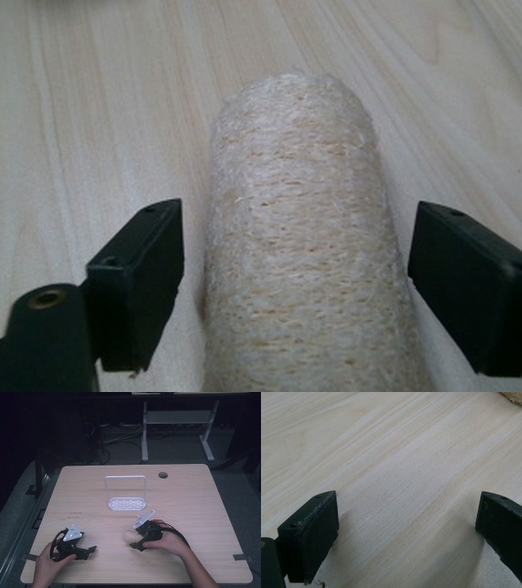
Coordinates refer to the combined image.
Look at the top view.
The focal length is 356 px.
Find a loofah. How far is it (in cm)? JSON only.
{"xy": [296, 237], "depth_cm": 7.0}
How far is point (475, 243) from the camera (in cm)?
7.0
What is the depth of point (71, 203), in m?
0.127
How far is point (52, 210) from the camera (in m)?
0.127
